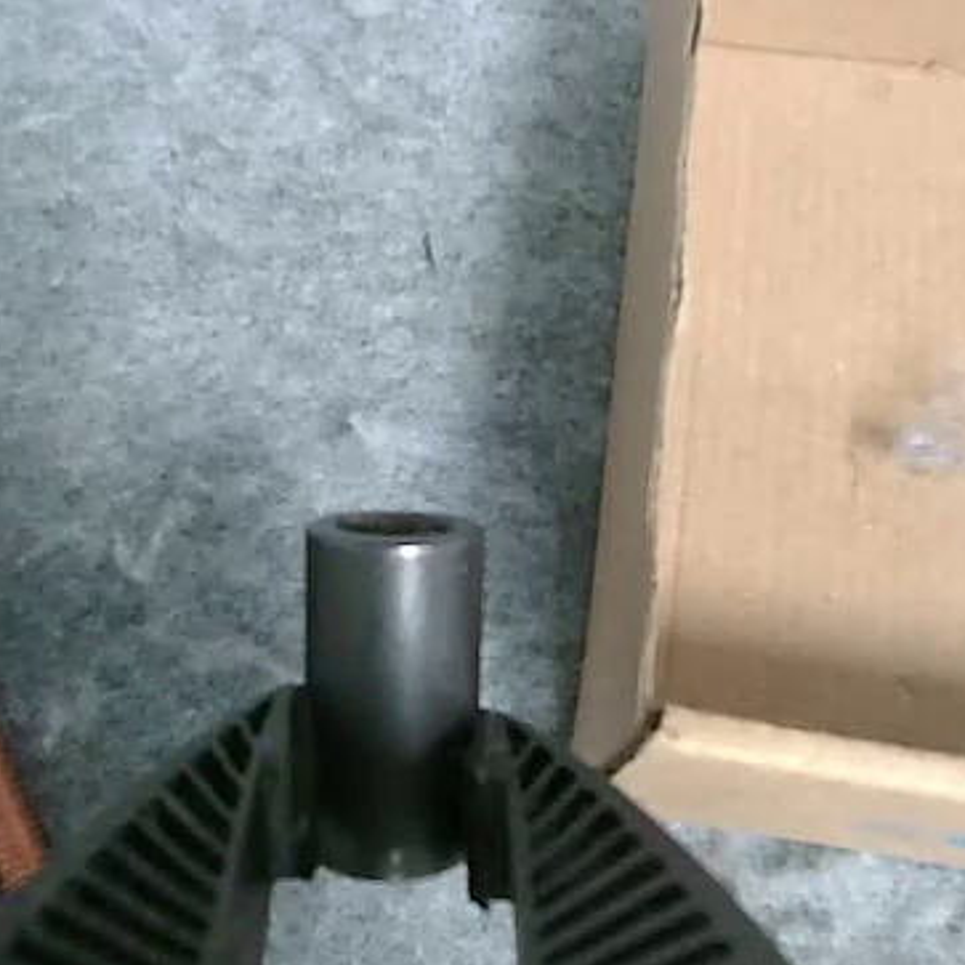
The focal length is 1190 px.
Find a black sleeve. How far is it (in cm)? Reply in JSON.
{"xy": [392, 684], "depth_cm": 12.2}
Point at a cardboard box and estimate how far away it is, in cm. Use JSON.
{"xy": [961, 402], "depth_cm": 20.1}
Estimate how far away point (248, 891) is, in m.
0.104
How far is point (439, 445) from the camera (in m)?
0.194
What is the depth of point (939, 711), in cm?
18.1
